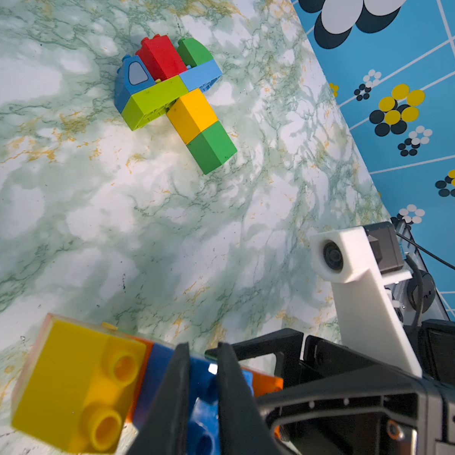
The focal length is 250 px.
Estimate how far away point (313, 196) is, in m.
0.407
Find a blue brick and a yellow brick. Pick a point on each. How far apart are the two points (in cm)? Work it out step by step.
Blue brick: at (202, 76), depth ≈ 27.8 cm
Yellow brick: at (192, 114), depth ≈ 25.9 cm
Difference across the image ≈ 4.7 cm
Depth difference = 27.8 − 25.9 = 1.9 cm
Straight-line distance = √(difference across the image² + depth difference²) = √(4.7² + 1.9²) = 5.1 cm
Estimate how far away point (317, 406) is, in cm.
11.5
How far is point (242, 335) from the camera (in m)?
0.275
